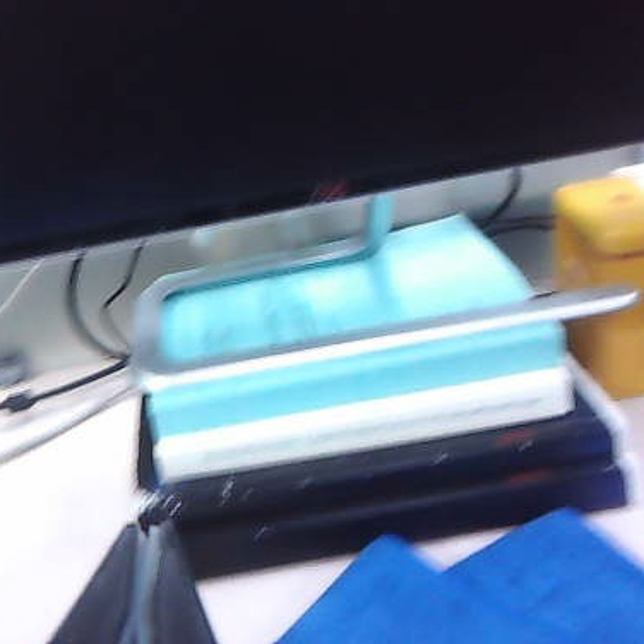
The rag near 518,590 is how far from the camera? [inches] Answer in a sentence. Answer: The distance from the camera to the rag near 518,590 comes out to 16.5 in.
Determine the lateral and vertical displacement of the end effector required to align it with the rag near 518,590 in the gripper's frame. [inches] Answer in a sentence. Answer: To center the rag near 518,590 on the tool axis, the gripper moves 6.5 in to the right and 11.9 in down.
